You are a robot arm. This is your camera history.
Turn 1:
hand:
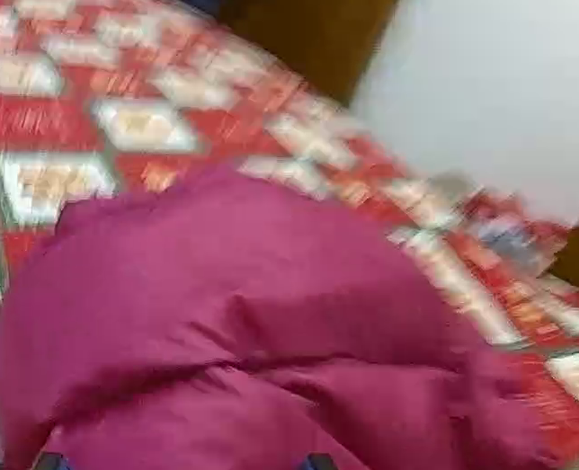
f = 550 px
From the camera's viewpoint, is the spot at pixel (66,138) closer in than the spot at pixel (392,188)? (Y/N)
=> Y.
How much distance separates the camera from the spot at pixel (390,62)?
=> 226.6 centimeters.
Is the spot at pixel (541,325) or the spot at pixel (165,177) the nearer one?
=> The spot at pixel (165,177).
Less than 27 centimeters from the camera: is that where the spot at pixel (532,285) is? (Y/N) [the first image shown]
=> N.
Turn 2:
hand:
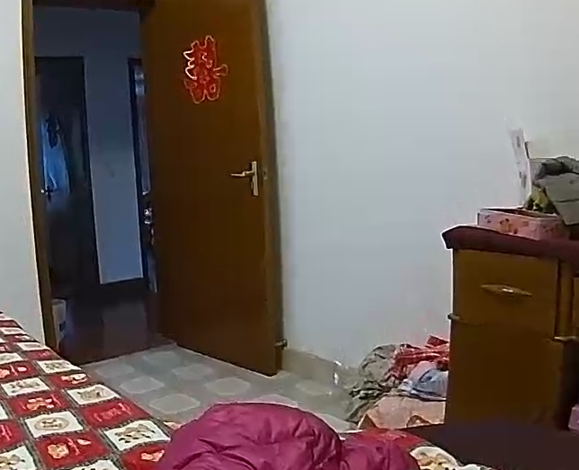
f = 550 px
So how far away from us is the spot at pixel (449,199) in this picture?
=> 186.2 centimeters.
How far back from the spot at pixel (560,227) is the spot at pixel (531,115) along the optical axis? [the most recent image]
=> 42.9 centimeters.
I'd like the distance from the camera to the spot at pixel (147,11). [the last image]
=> 295.6 centimeters.
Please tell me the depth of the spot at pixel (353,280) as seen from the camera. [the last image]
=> 224.5 centimeters.
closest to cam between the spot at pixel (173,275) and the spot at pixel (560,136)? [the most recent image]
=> The spot at pixel (560,136).
